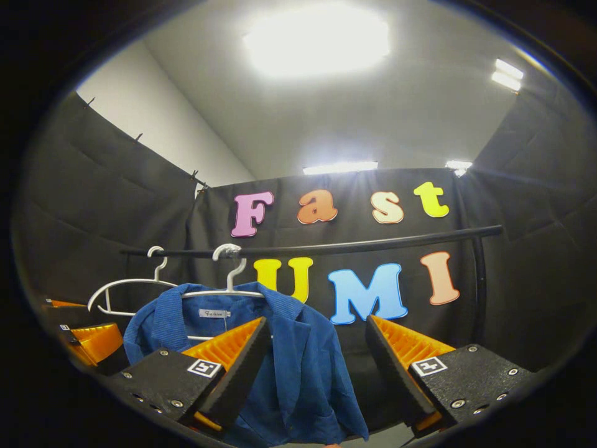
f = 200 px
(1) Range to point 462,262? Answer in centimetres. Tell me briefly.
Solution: Point 462,262 has a depth from the camera of 74.8 cm.
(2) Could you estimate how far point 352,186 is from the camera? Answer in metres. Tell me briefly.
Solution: Looking through the camera, point 352,186 is about 1.117 m away.
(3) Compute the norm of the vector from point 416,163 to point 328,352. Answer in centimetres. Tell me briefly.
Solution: The direct distance between point 416,163 and point 328,352 works out to 291.0 cm.
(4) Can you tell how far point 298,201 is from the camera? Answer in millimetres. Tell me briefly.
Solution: Point 298,201 lies at roughly 1132 mm from the camera.
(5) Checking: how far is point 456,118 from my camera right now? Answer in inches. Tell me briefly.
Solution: The distance between the lens and point 456,118 is 55.8 in.
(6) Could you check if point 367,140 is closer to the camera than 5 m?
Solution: yes
